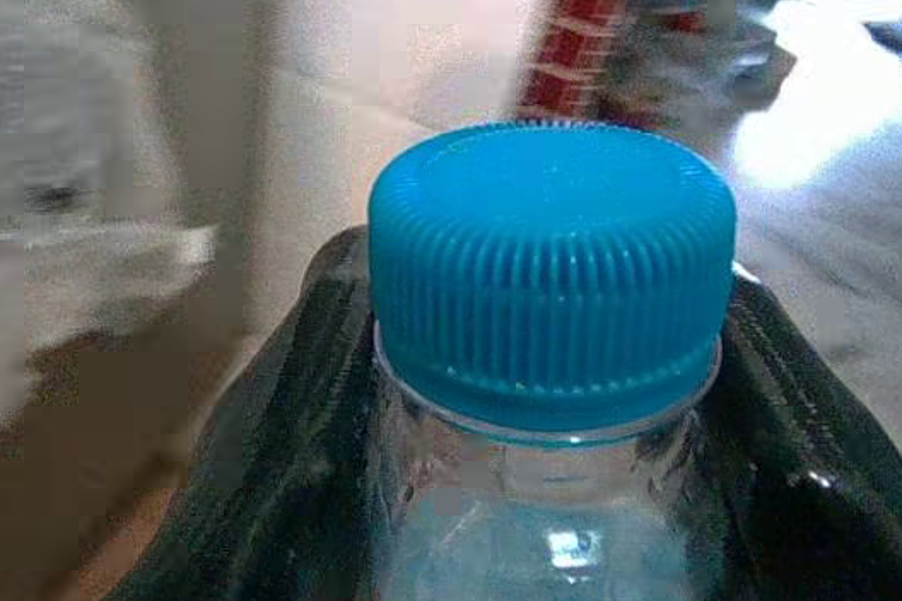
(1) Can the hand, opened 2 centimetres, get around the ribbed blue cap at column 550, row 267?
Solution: No.
